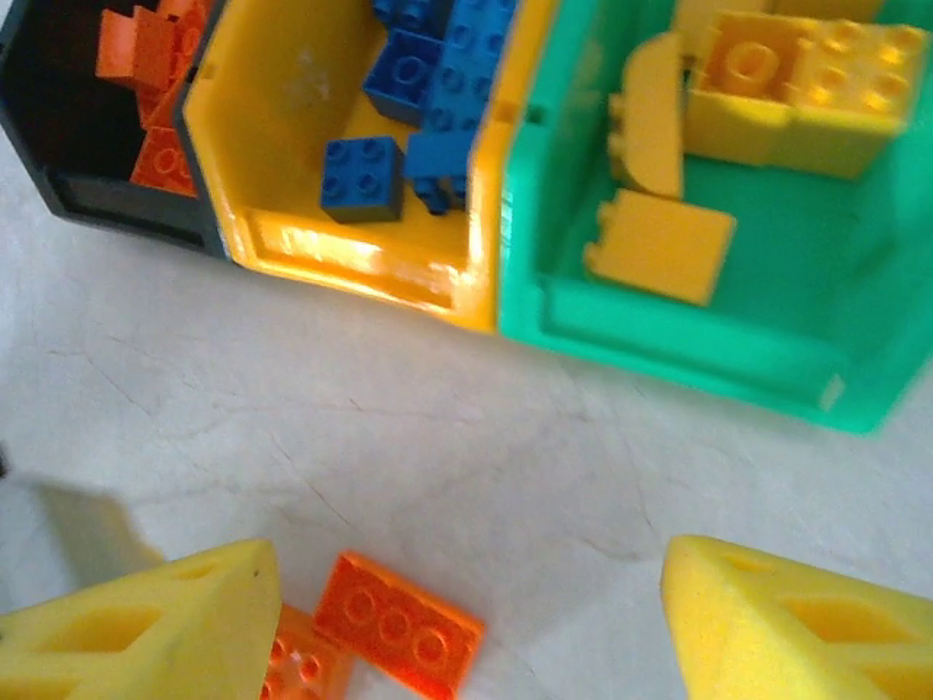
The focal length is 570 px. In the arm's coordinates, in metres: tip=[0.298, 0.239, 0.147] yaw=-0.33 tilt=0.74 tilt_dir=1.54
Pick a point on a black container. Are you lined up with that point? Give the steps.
Black container: pixel (118, 197)
Going straight down, the gripper lands at: (559, 524)
Gap right in the picture ≈ -0.189 m
Gap up in the picture ≈ 0.145 m
Picture right, in the arm's axes = (cos(yaw), sin(yaw)) = (cos(-0.33), sin(-0.33)) = (0.946, -0.324)
Picture up, in the arm's axes = (-sin(yaw), cos(yaw)) = (0.324, 0.946)
Move = gap right × picture right + gap up × picture up = -0.189 × (0.946, -0.324) + 0.145 × (0.324, 0.946) = (-0.132, 0.198) m
Target = tip + move = (0.298, 0.239) + (-0.132, 0.198) = (0.166, 0.437) m
Distance to move = √((-0.132)² + 0.198²) = 0.238 m
Lined up (within 0.02 m)? 0.238 ≥ 0.02, so no
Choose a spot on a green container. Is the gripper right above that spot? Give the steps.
Green container: pixel (656, 328)
Going straight down, the gripper lands at: (559, 524)
Gap right in the picture ≈ 0.038 m
Gap up in the picture ≈ 0.062 m
Picture right, in the arm's axes = (cos(yaw), sin(yaw)) = (cos(-0.33), sin(-0.33)) = (0.946, -0.324)
Picture up, in the arm's axes = (-sin(yaw), cos(yaw)) = (0.324, 0.946)
Move = gap right × picture right + gap up × picture up = 0.038 × (0.946, -0.324) + 0.062 × (0.324, 0.946) = (0.056, 0.046) m
Target = tip + move = (0.298, 0.239) + (0.056, 0.046) = (0.354, 0.285) m
Distance to move = √(0.056² + 0.046²) = 0.072 m
Lined up (within 0.02 m)? 0.072 ≥ 0.02, so no
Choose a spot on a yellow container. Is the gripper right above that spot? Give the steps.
Yellow container: pixel (350, 248)
Going straight down, the gripper lands at: (559, 524)
Gap right in the picture ≈ -0.067 m
Gap up in the picture ≈ 0.101 m
Picture right, in the arm's axes = (cos(yaw), sin(yaw)) = (cos(-0.33), sin(-0.33)) = (0.946, -0.324)
Picture up, in the arm's axes = (-sin(yaw), cos(yaw)) = (0.324, 0.946)
Move = gap right × picture right + gap up × picture up = -0.067 × (0.946, -0.324) + 0.101 × (0.324, 0.946) = (-0.031, 0.117) m
Target = tip + move = (0.298, 0.239) + (-0.031, 0.117) = (0.267, 0.356) m
Distance to move = √((-0.031)² + 0.117²) = 0.121 m
Lined up (within 0.02 m)? 0.121 ≥ 0.02, so no
